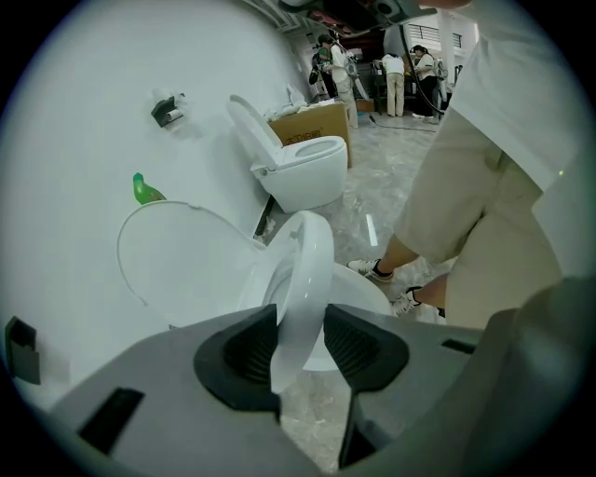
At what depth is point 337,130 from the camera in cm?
107.5

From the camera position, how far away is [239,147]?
3.080 feet

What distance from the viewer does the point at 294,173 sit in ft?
2.985

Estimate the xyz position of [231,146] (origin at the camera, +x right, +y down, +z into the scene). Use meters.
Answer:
(-0.495, -0.661, 0.862)

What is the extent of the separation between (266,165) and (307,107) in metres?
0.758

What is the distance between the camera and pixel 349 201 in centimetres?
111.1

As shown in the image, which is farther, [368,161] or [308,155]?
[368,161]

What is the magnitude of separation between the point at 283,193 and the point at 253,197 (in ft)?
0.878

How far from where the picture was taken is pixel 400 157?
1.225 metres

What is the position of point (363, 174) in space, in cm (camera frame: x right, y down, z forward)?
(62.7, -61.6, 124.3)

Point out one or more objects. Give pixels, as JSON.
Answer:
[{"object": "toilet seat", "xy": [308, 262]}]

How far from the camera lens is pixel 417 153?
3.901ft

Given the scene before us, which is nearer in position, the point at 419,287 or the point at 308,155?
the point at 419,287

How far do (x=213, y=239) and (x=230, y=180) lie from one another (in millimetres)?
660

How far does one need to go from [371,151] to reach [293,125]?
97.8cm

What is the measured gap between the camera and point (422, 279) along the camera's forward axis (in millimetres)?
642

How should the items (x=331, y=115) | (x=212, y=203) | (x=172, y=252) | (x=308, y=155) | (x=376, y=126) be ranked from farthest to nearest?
(x=376, y=126)
(x=331, y=115)
(x=308, y=155)
(x=212, y=203)
(x=172, y=252)

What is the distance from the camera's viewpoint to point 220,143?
76.6 centimetres
